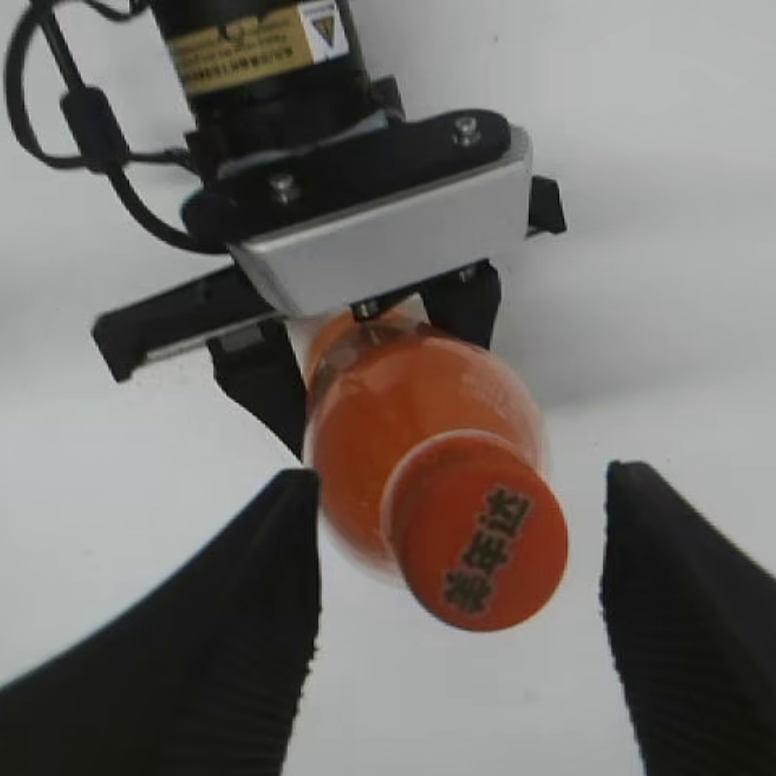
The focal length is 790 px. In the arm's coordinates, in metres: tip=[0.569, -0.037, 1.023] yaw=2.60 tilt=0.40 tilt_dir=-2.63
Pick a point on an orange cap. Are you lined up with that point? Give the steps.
Orange cap: pixel (477, 534)
Where the gripper would land: (468, 523)
Offset right in the image ≈ 0.001 m
Offset up in the image ≈ -0.002 m
Image right, in the arm's axes = (cos(yaw), sin(yaw)) = (cos(2.60), sin(2.60)) = (-0.857, 0.516)
Image up, in the arm's axes = (-sin(yaw), cos(yaw)) = (-0.516, -0.857)
Move = offset right · image right + offset up · image up = 0.001 · (-0.857, 0.516) + (-0.002) · (-0.516, -0.857) = (0.000, 0.002) m
New position = tip + move = (0.569, -0.037) + (0.000, 0.002) = (0.569, -0.035) m
Distance to move = √(0.000² + 0.002²) = 0.002 m
Lined up (within 0.02 m)? 0.002 < 0.02, so yes
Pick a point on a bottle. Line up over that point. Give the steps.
Bottle: pixel (409, 392)
Where the gripper would land: (468, 523)
Offset right in the image ≈ -0.002 m
Offset up in the image ≈ 0.014 m
Image right, in the arm's axes = (cos(yaw), sin(yaw)) = (cos(2.60), sin(2.60)) = (-0.857, 0.516)
Image up, in the arm's axes = (-sin(yaw), cos(yaw)) = (-0.516, -0.857)
Move = offset right · image right + offset up · image up = -0.002 · (-0.857, 0.516) + 0.014 · (-0.516, -0.857) = (-0.006, -0.013) m
New position = tip + move = (0.569, -0.037) + (-0.006, -0.013) = (0.563, -0.050) m
Distance to move = √((-0.006)² + (-0.013)²) = 0.014 m
Lined up already (within 0.02 m)? 0.014 < 0.02, so yes
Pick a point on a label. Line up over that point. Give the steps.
Label: pixel (290, 39)
Where the gripper would land: (468, 523)
Offset right in the image ≈ -0.024 m
Offset up in the image ≈ 0.101 m
Image right, in the arm's axes = (cos(yaw), sin(yaw)) = (cos(2.60), sin(2.60)) = (-0.857, 0.516)
Image up, in the arm's axes = (-sin(yaw), cos(yaw)) = (-0.516, -0.857)
Move = offset right · image right + offset up · image up = -0.024 · (-0.857, 0.516) + 0.101 · (-0.516, -0.857) = (-0.032, -0.099) m
New position = tip + move = (0.569, -0.037) + (-0.032, -0.099) = (0.537, -0.136) m
Distance to move = √((-0.032)² + (-0.099)²) = 0.104 m
Lined up already (within 0.02 m)? 0.104 ≥ 0.02, so no
